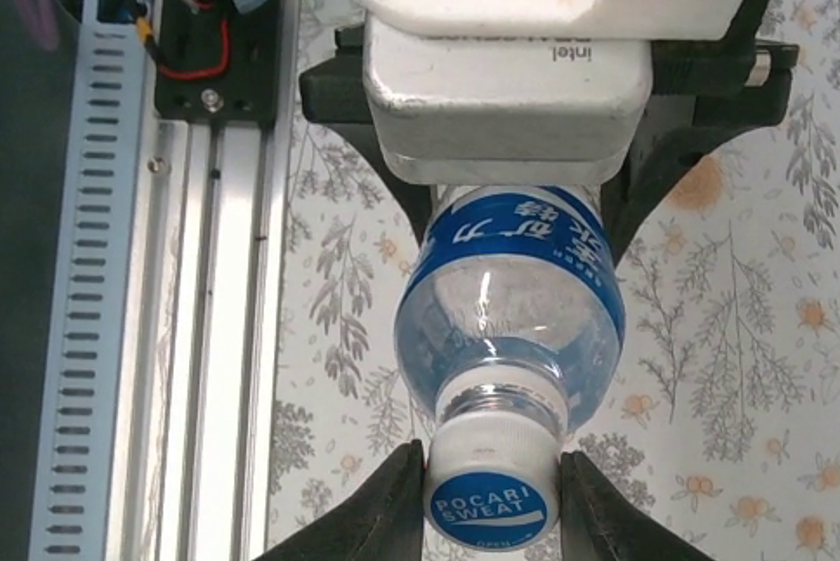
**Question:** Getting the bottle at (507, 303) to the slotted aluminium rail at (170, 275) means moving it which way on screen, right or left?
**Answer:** left

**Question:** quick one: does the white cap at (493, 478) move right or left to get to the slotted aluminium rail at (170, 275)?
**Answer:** left

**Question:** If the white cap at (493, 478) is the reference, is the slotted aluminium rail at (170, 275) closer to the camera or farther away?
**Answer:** farther

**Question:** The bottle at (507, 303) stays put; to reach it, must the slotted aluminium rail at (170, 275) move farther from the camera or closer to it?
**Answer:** closer

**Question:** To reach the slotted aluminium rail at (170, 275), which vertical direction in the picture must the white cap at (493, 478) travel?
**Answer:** up

